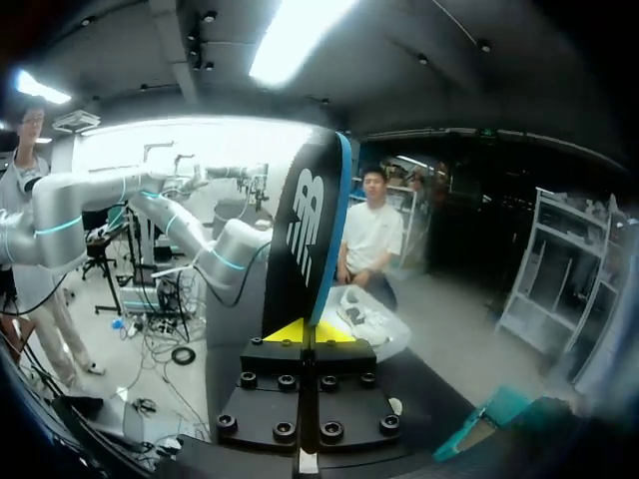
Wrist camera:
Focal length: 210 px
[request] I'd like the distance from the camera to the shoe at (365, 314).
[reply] About 0.75 m.
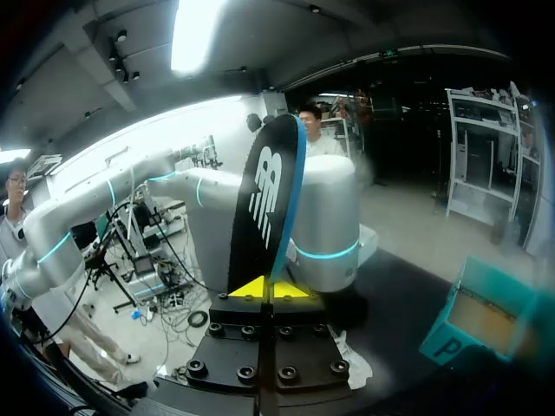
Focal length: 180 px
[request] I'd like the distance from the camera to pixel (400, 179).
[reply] About 3.34 m.
